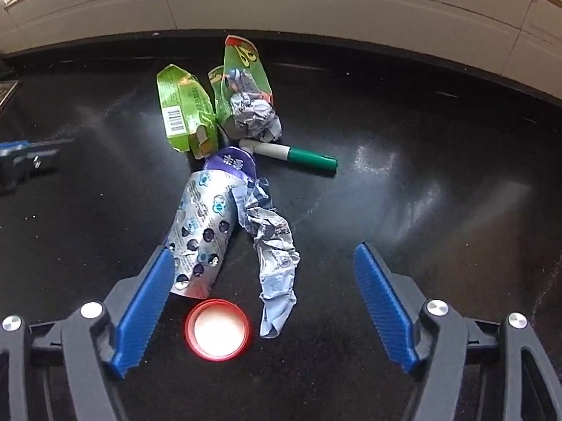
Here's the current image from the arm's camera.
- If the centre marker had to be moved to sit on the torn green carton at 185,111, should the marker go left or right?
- left
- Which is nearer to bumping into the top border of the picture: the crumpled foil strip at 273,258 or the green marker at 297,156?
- the green marker
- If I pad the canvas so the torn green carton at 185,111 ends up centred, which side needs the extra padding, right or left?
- left
